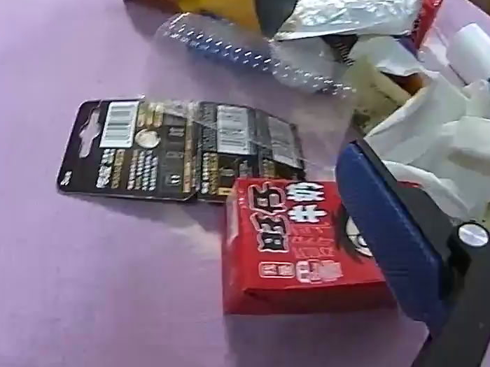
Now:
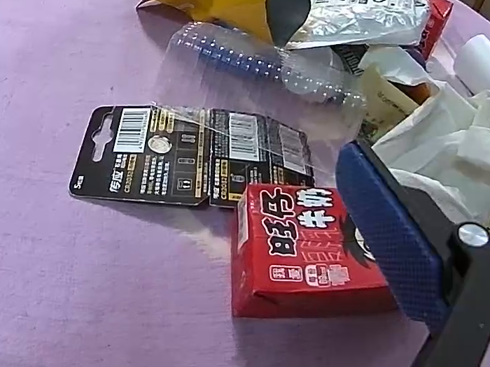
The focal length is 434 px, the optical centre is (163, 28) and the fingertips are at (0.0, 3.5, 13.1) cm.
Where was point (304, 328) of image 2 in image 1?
[297, 325]
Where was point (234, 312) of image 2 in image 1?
[225, 309]
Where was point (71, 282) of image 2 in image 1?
[61, 280]
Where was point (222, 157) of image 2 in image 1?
[211, 151]
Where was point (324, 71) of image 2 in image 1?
[314, 62]
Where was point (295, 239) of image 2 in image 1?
[286, 235]
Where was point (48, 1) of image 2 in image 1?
out of view
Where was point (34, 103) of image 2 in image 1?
[21, 99]
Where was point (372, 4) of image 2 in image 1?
out of view
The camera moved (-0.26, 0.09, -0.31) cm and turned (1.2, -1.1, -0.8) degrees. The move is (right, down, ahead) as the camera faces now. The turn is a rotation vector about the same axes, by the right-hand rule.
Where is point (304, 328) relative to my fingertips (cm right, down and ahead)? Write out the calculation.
Same point in image 1: (297, 325)
Lens distortion: too large to triangulate
Depth by eye ≈ 14.0 cm
Right of the camera ≈ 5.8 cm
Down from the camera ≈ 12.4 cm
Offset = (right, down, depth) - fingertips = (5.8, 12.4, 14.0) - (0.0, 3.5, 13.1) = (5.8, 8.9, 0.9) cm
Between the fingers? no
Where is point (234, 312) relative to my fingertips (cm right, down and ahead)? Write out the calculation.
Same point in image 1: (225, 309)
Lens distortion: too large to triangulate
Depth by eye ≈ 14.4 cm
Right of the camera ≈ 2.8 cm
Down from the camera ≈ 11.3 cm
Offset = (right, down, depth) - fingertips = (2.8, 11.3, 14.4) - (0.0, 3.5, 13.1) = (2.8, 7.8, 1.3) cm
Between the fingers? no
